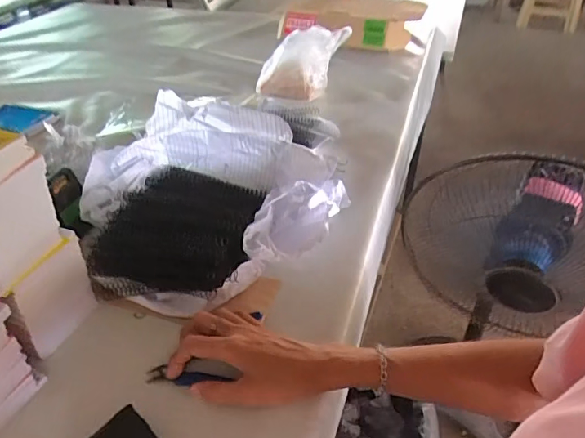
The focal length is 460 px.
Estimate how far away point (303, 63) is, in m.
0.859
